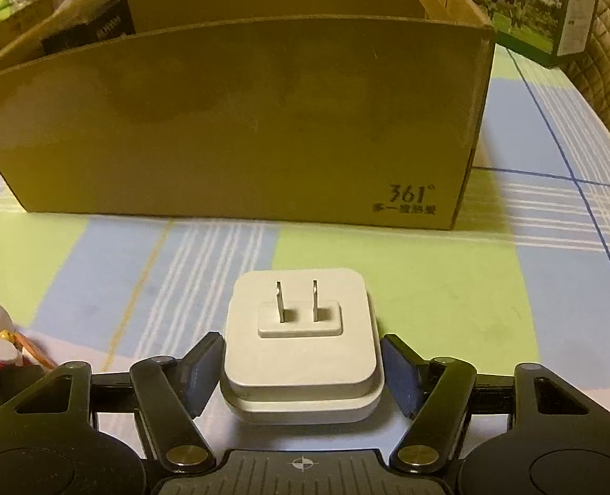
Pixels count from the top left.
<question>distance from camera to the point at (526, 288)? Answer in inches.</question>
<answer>7.8 inches</answer>
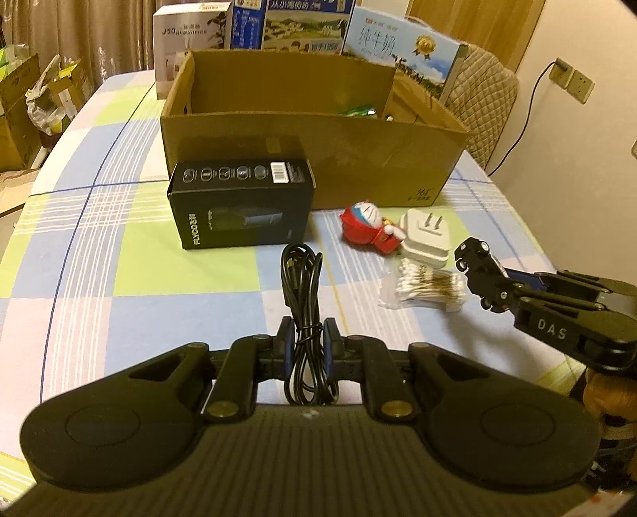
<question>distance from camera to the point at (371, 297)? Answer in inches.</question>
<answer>11.3 inches</answer>
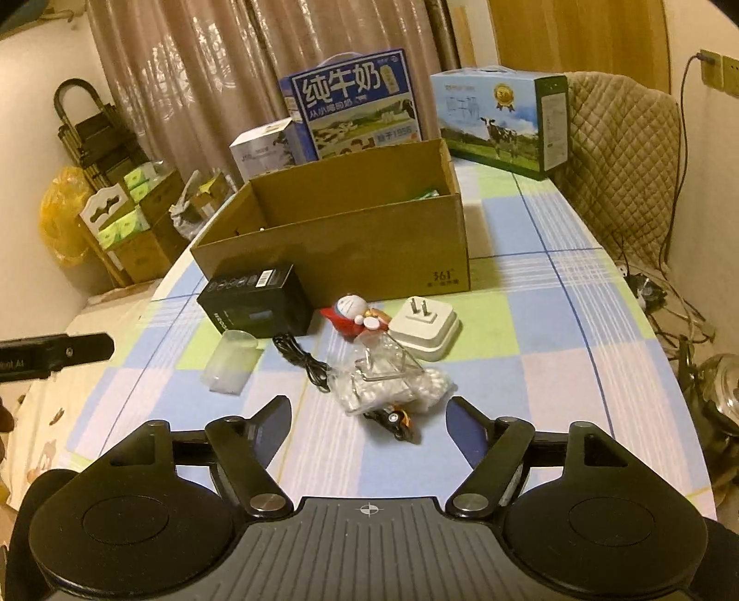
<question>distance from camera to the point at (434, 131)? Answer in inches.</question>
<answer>54.7 inches</answer>
